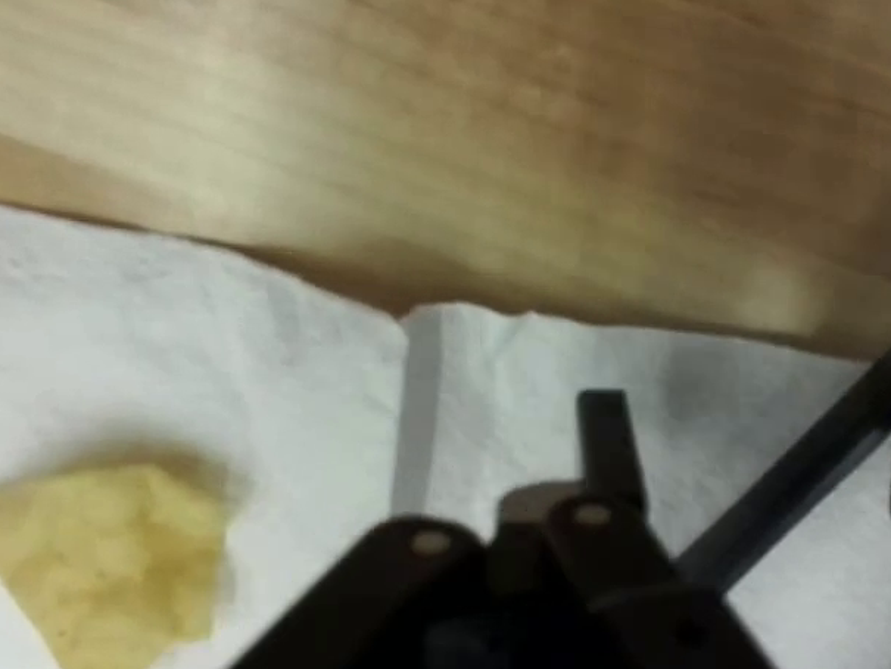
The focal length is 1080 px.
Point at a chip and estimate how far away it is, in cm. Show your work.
Pixel: (109, 571)
Edge pixels: (56, 469), (202, 640)
Apparent size = √((202 - 56)² + (640 - 469)²) = 225 px
Actual size ≈ 4.1 cm
Distance from the camera = focal length × actual size / apparent size = 1080 × 4.1 / 225 = 19.7 cm
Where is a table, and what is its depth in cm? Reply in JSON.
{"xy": [517, 93], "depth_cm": 16.4}
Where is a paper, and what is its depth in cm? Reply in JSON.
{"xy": [310, 448], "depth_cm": 19.1}
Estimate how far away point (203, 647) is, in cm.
21.2
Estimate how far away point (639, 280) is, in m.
0.174
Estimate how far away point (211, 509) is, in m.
0.192
